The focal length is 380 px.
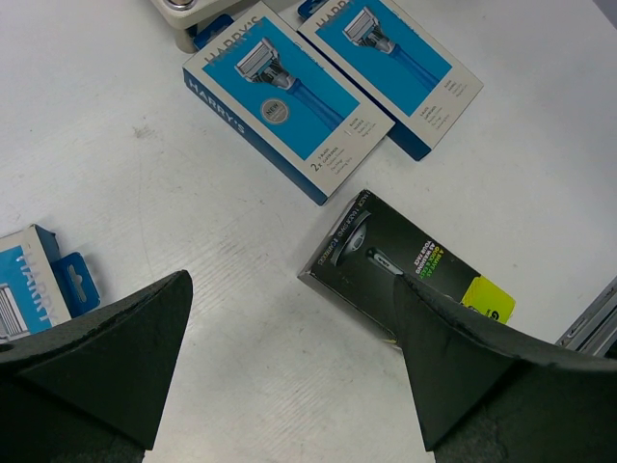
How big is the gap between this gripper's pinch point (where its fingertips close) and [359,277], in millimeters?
189

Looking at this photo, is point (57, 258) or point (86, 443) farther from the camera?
point (57, 258)

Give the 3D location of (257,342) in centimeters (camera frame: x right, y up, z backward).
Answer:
(-4.6, -10.0, -35.6)

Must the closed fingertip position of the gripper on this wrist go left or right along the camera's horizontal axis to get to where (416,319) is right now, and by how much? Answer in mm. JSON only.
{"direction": "right", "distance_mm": 41}

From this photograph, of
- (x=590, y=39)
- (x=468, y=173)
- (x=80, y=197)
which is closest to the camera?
(x=80, y=197)

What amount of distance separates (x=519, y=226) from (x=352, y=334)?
23.8cm

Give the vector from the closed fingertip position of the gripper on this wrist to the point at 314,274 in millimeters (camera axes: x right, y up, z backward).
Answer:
(12, -16, -173)

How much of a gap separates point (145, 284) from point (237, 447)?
168 millimetres

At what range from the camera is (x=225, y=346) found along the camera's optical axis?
0.35m

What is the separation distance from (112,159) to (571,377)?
1.286 feet

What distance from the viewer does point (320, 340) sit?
368mm

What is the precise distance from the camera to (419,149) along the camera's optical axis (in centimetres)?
40.6

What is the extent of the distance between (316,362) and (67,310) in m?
0.22

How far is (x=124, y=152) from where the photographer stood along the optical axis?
1.195ft

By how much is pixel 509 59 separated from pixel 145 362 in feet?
1.81

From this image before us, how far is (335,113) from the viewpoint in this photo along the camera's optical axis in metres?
0.38

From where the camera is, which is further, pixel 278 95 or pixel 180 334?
pixel 278 95

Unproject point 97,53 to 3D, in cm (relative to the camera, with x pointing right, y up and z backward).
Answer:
(-21.0, 18.4, -37.7)

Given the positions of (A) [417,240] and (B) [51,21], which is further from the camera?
(B) [51,21]

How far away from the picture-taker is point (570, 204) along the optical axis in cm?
45.9

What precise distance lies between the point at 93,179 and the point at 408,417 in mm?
380

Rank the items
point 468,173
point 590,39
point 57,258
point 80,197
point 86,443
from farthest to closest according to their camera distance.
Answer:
point 590,39
point 468,173
point 80,197
point 57,258
point 86,443

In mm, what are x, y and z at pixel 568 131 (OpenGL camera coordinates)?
(335, 133, -479)

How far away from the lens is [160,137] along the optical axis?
374 mm

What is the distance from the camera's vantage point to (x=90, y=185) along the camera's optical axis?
35.2 centimetres

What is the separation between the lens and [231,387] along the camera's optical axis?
34.4cm

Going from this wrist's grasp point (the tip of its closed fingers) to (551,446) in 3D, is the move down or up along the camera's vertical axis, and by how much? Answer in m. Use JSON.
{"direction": "down", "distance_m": 0.017}
